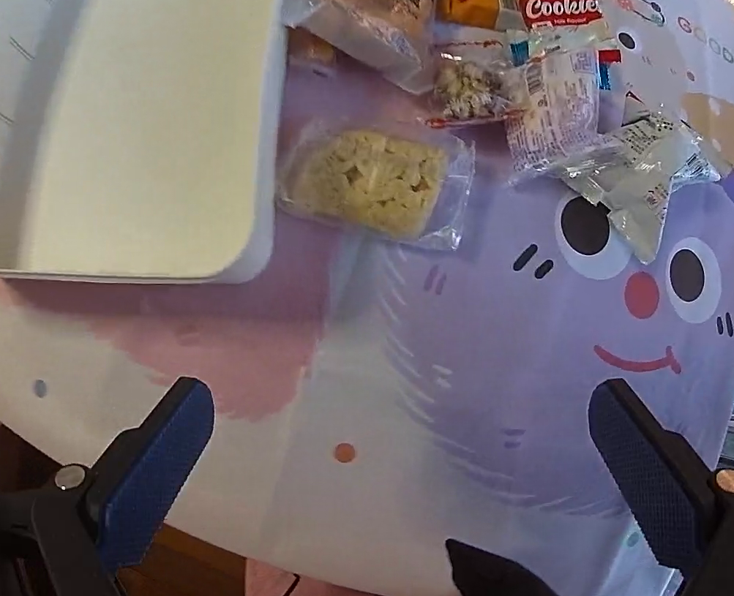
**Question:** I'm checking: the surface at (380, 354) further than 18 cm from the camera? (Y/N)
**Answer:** Y

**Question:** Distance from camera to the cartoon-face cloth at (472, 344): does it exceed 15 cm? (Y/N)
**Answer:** Y

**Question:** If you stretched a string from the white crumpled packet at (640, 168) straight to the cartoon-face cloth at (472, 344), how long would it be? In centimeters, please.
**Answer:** distance from the white crumpled packet at (640, 168) to the cartoon-face cloth at (472, 344) is roughly 15.5 cm

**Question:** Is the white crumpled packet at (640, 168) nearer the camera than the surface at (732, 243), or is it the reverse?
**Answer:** In this photo, of the white crumpled packet at (640, 168) and the surface at (732, 243), the one closer to the camera is the white crumpled packet at (640, 168).

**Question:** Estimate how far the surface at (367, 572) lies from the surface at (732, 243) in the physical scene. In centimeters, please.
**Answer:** The distance separating the surface at (732, 243) and the surface at (367, 572) is roughly 39.5 cm.

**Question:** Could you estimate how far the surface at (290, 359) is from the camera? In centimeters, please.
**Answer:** The surface at (290, 359) sits 27.2 cm from the camera.

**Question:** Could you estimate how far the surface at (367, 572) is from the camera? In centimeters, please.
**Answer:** In camera coordinates, the surface at (367, 572) has a depth of 26.7 cm.

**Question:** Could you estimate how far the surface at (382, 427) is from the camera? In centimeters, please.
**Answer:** In camera coordinates, the surface at (382, 427) has a depth of 27.3 cm.

